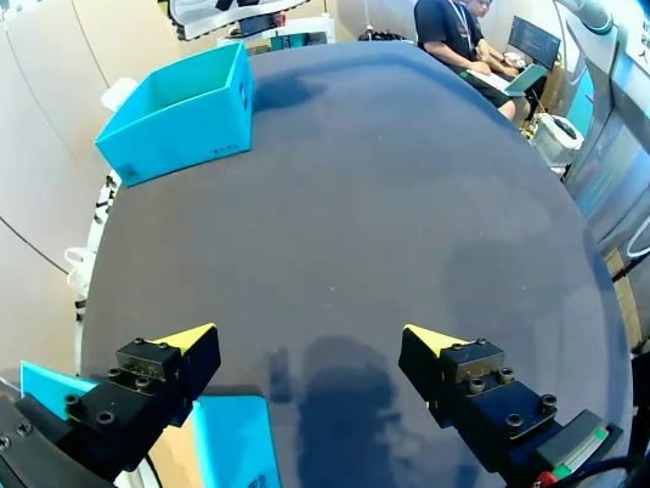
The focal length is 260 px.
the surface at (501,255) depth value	30.9 centimeters
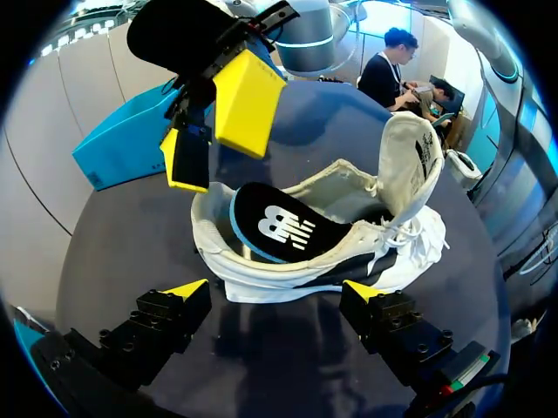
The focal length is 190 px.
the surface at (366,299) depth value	7.2 centimeters
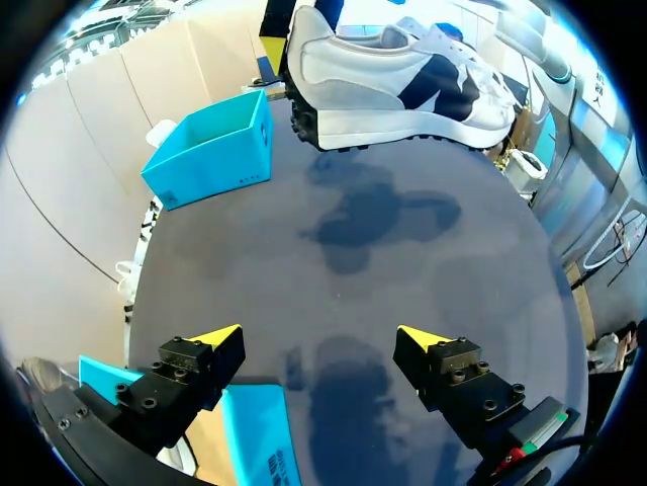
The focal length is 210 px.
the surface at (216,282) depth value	33.2 centimeters
